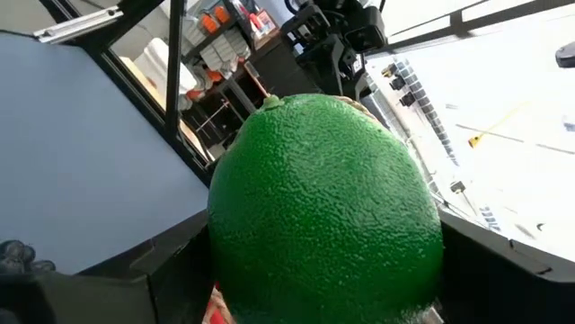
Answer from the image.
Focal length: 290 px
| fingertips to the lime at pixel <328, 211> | 4.5 centimeters |
